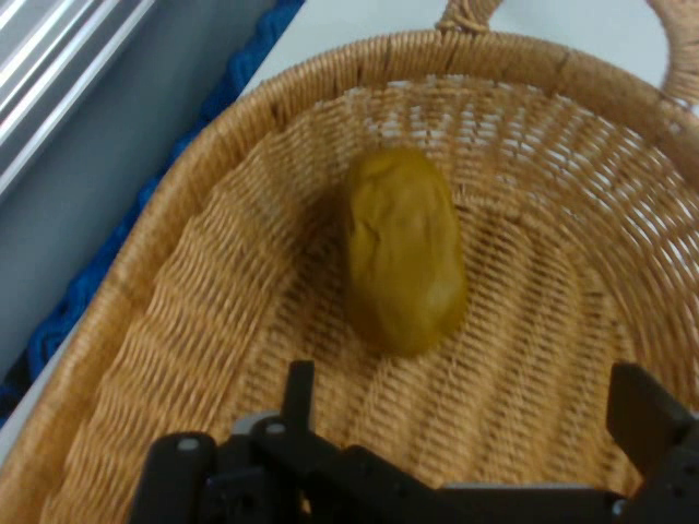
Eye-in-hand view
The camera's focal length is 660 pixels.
Q1. how far behind the point at (524, 268), depth-wise, is the point at (61, 266)?
A1. 27.8 centimetres

Q2. Need depth of the potato seen at (403, 252) from the camera.
A2. 26.2 centimetres

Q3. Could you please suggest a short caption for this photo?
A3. Gripper above a wicker basket

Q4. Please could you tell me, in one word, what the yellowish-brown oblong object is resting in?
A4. Basket

Q5. Please report the distance between the lens and the point at (194, 39).
A5. 63.8 centimetres

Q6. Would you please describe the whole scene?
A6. A round-edged wicker basket holds a single yellowish-brown, oblong object with a slightly wrinkled surface. The dark fingers of a gripper reach in from the bottom of the view. Outside the basket there are a white surface, a strip of blue woven material and a grey area with shiny metallic bars.

